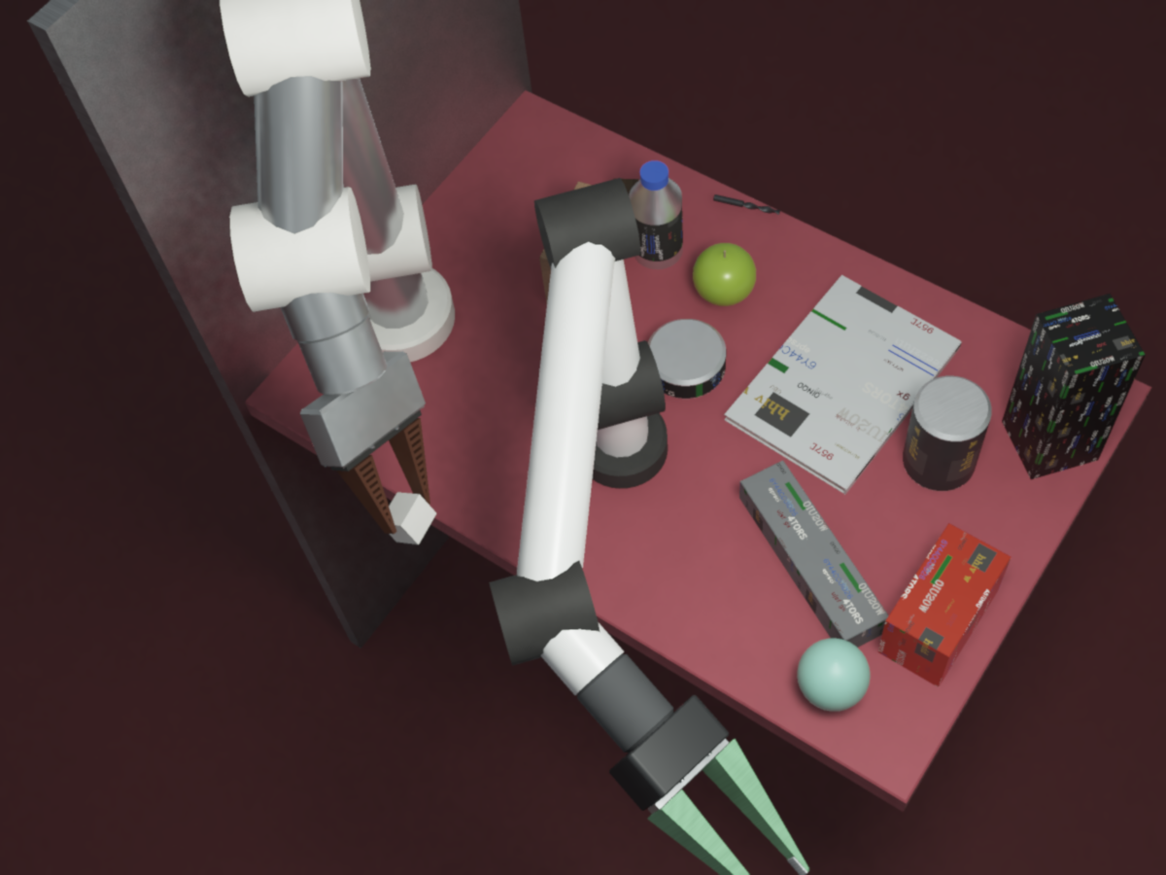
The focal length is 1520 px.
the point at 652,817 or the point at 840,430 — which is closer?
the point at 652,817

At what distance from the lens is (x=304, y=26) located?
116.5 centimetres

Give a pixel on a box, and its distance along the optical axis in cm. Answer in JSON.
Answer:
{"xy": [812, 555], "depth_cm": 148.2}

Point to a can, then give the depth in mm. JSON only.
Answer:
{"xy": [945, 433], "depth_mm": 1458}

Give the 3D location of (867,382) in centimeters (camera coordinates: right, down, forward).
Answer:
(30.0, -5.8, 160.7)

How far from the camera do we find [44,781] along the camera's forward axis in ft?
7.141

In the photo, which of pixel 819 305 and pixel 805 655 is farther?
pixel 819 305

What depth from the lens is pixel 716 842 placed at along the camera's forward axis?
48.85 inches

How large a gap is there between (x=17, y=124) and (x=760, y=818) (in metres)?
2.158

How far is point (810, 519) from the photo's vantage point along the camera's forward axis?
1.502 m

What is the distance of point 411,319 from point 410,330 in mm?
12

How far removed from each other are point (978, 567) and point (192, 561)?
4.380ft

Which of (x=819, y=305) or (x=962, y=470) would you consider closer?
(x=962, y=470)

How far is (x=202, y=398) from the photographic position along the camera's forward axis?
2.489 m

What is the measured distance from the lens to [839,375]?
161.4cm

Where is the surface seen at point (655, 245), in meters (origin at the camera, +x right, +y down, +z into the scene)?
(0.080, -0.211, 1.677)

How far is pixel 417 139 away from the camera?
5.609ft

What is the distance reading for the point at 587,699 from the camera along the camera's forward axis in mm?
1268

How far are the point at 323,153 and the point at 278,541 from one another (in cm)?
120.8
